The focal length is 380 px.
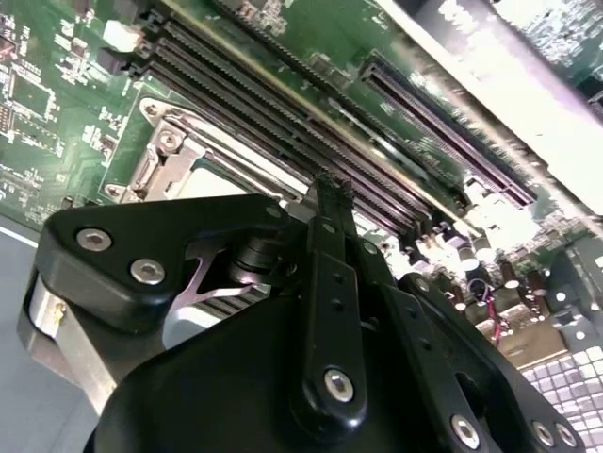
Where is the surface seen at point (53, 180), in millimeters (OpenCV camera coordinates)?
(-125, -22, 188)

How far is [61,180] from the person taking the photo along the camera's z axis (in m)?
0.19

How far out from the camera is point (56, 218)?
0.237 ft

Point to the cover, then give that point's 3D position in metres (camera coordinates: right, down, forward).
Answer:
(174, 152), at (-0.055, -0.032, 0.163)

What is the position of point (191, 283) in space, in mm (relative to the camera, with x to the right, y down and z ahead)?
(-27, 15, 94)

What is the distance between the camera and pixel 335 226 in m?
0.12

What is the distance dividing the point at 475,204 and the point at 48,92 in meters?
0.19

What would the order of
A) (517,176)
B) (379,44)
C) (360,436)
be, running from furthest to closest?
(517,176) > (379,44) > (360,436)

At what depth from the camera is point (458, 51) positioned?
0.209ft

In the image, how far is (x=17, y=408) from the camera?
16.8 centimetres

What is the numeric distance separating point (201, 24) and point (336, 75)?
0.05 metres

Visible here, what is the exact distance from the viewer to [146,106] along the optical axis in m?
0.15

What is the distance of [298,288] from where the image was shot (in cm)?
9.5

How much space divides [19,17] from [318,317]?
0.514 feet

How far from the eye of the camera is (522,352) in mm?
188

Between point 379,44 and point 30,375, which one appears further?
point 30,375

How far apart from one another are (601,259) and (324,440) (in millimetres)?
166

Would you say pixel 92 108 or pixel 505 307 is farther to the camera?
pixel 505 307
